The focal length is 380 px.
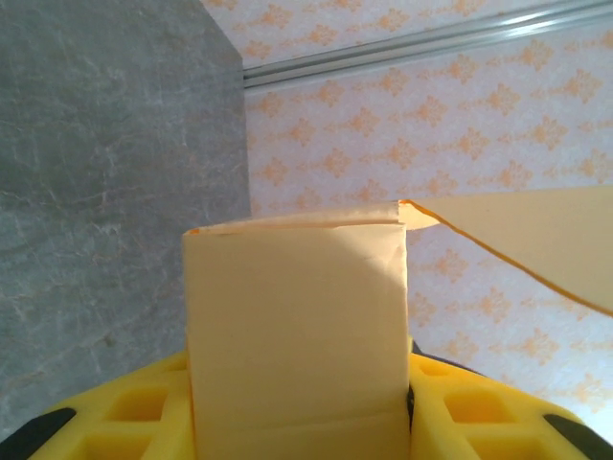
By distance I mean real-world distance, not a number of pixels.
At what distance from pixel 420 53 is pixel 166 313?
0.626 meters

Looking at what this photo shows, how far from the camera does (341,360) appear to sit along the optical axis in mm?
67

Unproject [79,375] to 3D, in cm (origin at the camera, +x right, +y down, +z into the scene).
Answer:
(-17.7, 11.4, 29.6)

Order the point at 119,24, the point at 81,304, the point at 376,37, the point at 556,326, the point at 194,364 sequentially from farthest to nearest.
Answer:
the point at 376,37, the point at 556,326, the point at 119,24, the point at 81,304, the point at 194,364

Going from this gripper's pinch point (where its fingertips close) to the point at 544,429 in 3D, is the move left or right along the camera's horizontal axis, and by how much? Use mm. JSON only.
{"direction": "right", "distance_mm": 36}

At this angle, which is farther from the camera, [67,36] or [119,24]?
[119,24]

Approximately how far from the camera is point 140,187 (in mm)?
393

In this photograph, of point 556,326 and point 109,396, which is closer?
point 109,396

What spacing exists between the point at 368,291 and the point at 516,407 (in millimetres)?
31

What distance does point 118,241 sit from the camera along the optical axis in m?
0.353

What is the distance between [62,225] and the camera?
0.966 feet

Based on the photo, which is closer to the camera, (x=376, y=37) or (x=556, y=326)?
(x=556, y=326)

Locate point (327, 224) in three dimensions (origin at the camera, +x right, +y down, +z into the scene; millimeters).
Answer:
(4, -1, 66)

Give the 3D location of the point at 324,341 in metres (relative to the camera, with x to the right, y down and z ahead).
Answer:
(0.004, 0.020, 0.066)

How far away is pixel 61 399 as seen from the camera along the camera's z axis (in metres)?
0.278

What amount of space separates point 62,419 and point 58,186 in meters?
0.288

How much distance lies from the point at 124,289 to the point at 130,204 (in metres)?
0.084

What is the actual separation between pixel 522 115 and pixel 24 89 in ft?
2.311

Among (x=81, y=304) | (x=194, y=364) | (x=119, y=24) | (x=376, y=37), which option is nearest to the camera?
(x=194, y=364)

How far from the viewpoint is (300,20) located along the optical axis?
25.05 inches

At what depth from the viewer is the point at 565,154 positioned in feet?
2.052

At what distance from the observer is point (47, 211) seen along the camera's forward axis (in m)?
0.282

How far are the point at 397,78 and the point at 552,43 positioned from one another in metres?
0.264

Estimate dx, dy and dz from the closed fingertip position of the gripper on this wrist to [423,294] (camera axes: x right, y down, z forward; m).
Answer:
(0.212, 0.077, 0.564)

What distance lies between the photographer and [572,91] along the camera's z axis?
0.636 metres

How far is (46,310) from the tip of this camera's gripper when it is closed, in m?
0.262

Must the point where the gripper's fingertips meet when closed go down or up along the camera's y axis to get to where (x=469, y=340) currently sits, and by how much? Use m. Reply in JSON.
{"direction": "down", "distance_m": 0.151}
